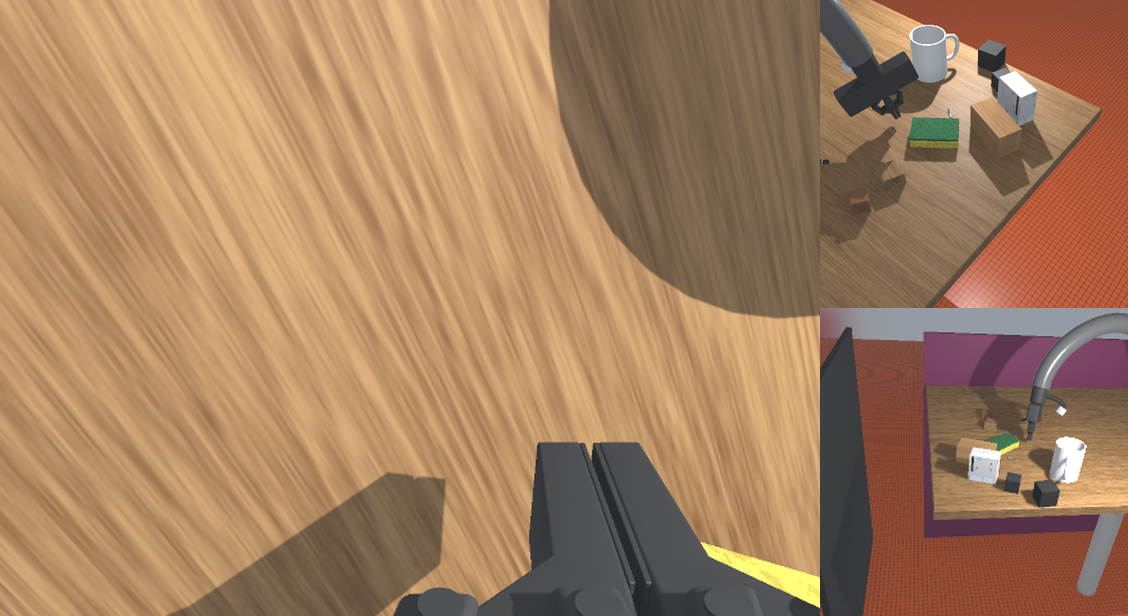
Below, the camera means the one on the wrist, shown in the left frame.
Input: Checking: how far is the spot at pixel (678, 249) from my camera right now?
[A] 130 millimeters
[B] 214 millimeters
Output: [A]
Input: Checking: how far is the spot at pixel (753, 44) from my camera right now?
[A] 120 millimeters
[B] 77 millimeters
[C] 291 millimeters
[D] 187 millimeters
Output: [A]
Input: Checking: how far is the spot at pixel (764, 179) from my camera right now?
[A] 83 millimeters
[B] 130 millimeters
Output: [B]
